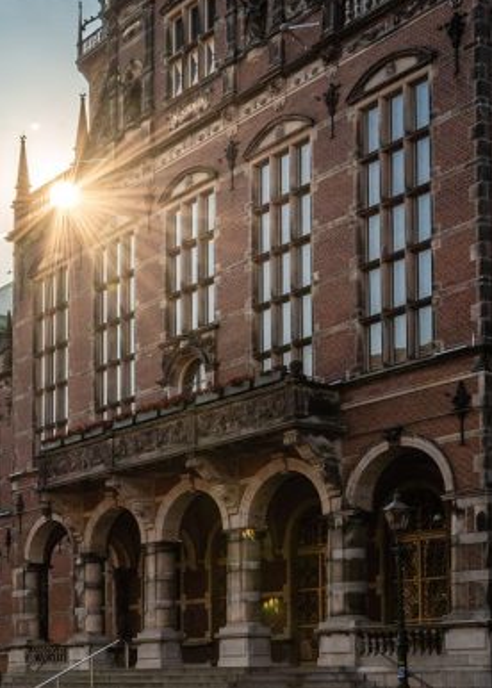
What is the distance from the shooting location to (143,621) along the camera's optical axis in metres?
35.0

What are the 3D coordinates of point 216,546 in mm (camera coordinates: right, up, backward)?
(-705, -4840, -34837)

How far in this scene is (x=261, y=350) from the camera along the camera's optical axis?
3157 centimetres

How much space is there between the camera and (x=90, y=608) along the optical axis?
119ft

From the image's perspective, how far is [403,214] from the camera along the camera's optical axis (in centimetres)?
2814

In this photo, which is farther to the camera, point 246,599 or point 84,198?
point 84,198

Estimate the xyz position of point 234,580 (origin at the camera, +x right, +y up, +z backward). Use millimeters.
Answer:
(-240, -4853, -29929)

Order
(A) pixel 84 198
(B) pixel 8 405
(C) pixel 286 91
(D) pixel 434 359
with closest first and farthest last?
(D) pixel 434 359 → (C) pixel 286 91 → (A) pixel 84 198 → (B) pixel 8 405

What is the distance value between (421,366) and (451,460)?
6.29ft

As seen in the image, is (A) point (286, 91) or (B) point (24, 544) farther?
(B) point (24, 544)

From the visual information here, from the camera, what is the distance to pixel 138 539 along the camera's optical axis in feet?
124

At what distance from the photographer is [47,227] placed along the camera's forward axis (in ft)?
137

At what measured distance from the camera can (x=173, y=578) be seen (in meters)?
33.1

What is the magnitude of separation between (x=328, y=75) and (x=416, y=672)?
12.2 metres

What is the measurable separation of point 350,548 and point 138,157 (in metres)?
13.3

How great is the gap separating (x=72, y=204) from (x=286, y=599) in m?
13.7

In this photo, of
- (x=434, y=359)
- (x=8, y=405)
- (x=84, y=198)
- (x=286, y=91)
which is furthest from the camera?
(x=8, y=405)

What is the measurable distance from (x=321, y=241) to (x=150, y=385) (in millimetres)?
7284

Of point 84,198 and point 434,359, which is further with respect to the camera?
point 84,198

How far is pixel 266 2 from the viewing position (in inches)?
1284

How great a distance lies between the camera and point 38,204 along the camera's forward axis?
42.2 m

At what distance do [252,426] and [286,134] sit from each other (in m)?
6.71

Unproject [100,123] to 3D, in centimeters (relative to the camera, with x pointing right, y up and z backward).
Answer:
(-398, 602, -3991)
